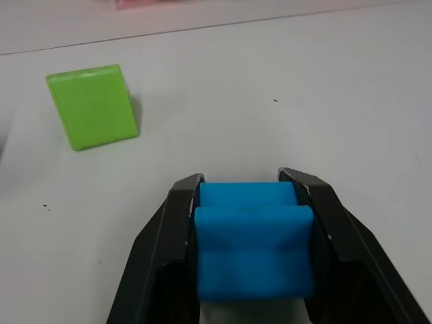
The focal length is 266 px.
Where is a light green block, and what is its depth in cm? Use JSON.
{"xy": [91, 105], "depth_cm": 12.4}
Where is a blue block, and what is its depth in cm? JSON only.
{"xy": [253, 239], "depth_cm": 6.8}
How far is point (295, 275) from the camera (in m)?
0.066
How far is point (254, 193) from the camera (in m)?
0.081
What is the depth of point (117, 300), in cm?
5.3
